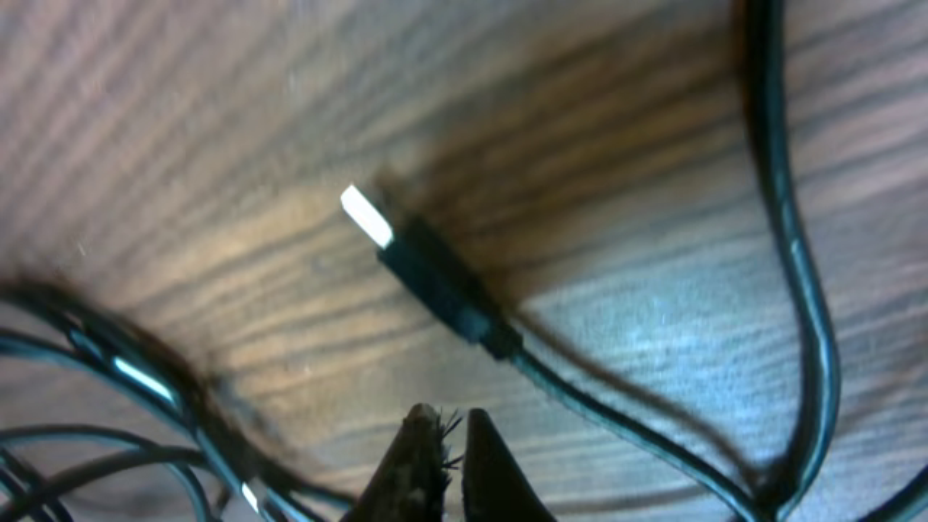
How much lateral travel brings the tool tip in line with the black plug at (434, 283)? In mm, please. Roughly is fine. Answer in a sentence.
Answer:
The left-right offset of the black plug at (434, 283) with respect to the end effector is 6 mm left.
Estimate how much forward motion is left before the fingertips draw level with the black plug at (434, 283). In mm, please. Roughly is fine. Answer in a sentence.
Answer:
Looking down the gripper's axis, the fingertips are behind the black plug at (434, 283) by 20 mm.
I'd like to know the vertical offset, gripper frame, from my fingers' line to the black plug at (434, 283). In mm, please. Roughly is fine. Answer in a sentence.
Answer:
In the tool frame, the black plug at (434, 283)'s up/down displacement from the approach line is 23 mm up.
